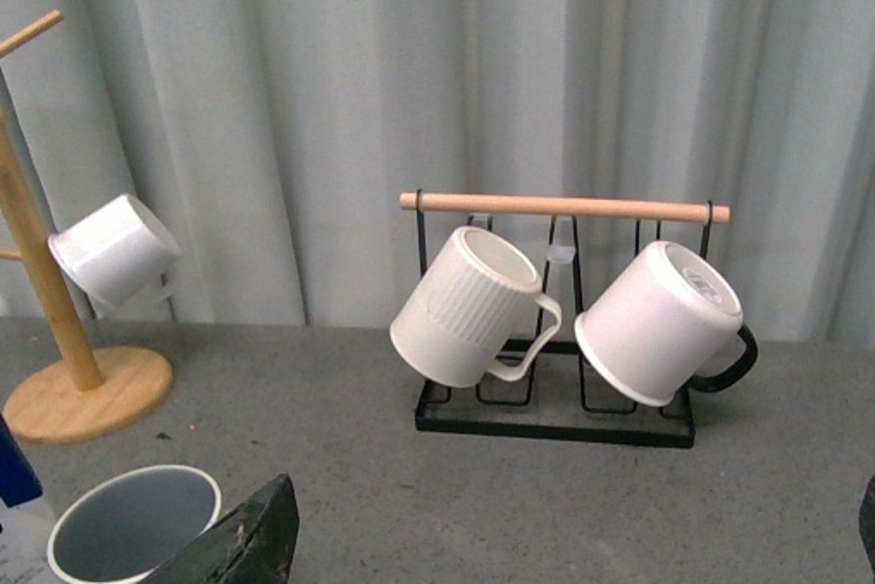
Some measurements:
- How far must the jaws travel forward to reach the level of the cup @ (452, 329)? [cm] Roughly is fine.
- 35 centimetres
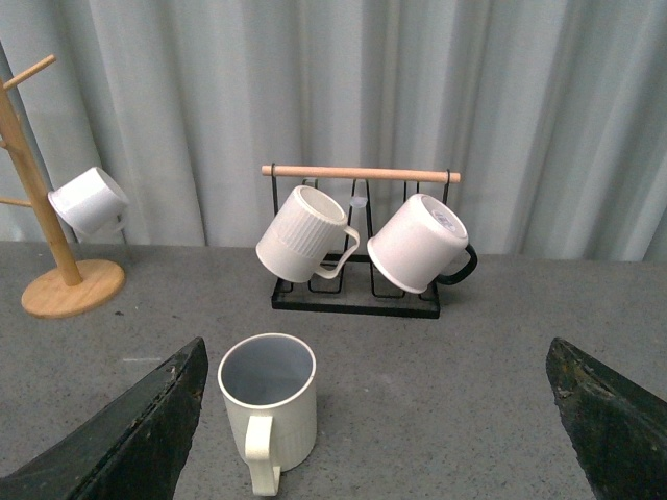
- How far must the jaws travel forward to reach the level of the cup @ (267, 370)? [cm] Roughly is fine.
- 21 centimetres
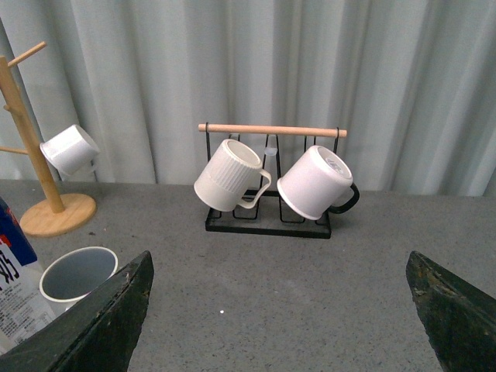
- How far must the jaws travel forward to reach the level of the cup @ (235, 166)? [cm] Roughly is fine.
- 35 centimetres
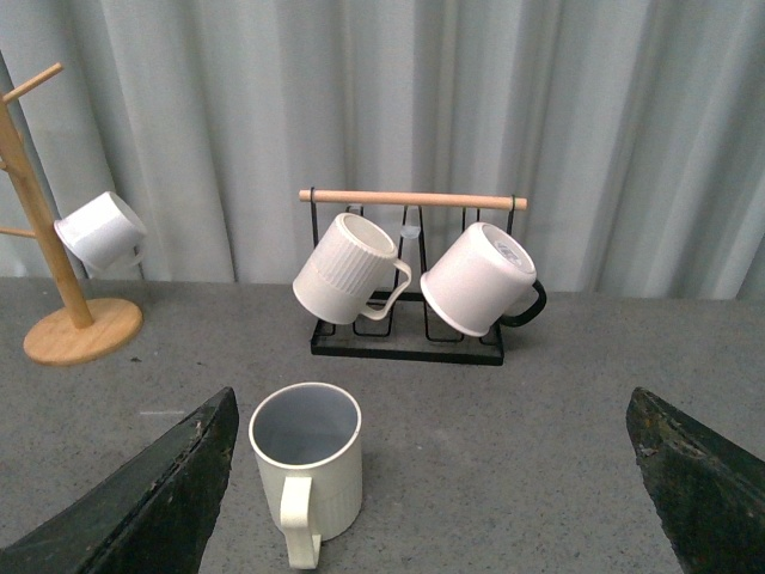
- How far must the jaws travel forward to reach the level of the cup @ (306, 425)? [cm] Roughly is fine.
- 21 centimetres
